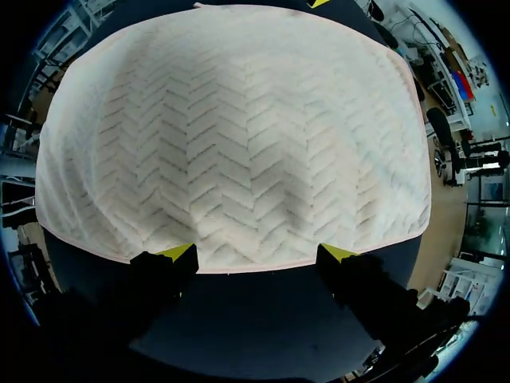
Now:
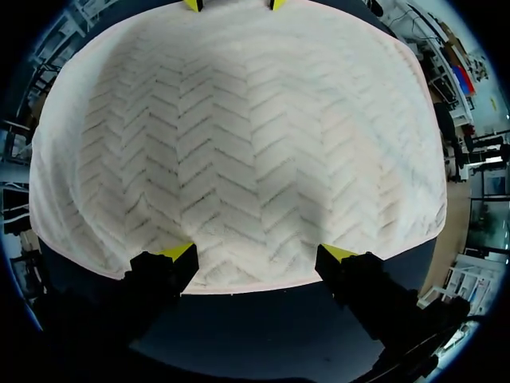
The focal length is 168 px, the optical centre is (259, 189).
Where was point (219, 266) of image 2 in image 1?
[220, 248]
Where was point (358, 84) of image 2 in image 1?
[345, 96]
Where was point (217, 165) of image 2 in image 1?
[220, 166]
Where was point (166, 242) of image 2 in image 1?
[175, 229]
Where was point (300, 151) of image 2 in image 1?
[287, 156]
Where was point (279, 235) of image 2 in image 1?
[268, 224]
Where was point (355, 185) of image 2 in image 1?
[335, 185]
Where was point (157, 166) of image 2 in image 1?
[169, 165]
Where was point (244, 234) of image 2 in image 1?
[240, 221]
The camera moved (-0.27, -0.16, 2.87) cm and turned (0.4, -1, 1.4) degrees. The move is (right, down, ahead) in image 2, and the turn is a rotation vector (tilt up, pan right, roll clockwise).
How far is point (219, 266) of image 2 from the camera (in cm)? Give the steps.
Match in image 1: (220, 248)
Lens distortion: too large to triangulate
Depth ≈ 10.8 cm
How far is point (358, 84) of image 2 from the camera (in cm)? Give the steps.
Match in image 1: (345, 96)
Lens distortion: too large to triangulate
Depth ≈ 12.5 cm
